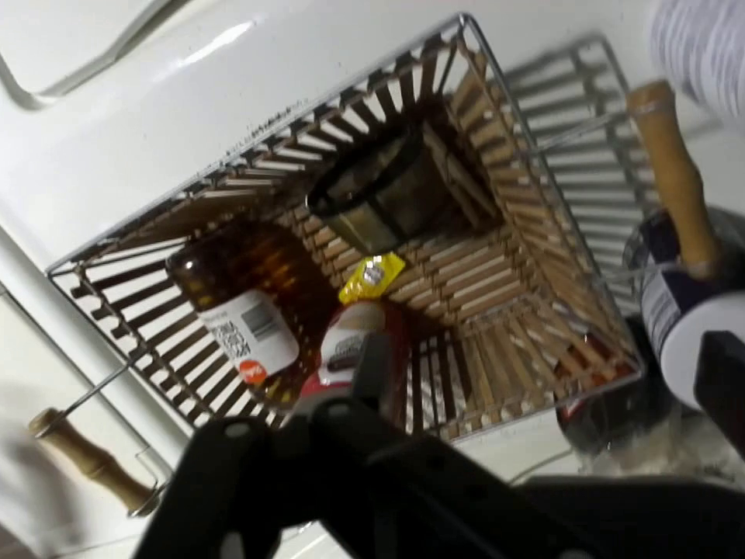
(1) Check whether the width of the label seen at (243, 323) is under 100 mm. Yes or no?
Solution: yes
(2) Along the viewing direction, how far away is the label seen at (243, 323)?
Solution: Roughly 41.4 cm from the viewpoint.
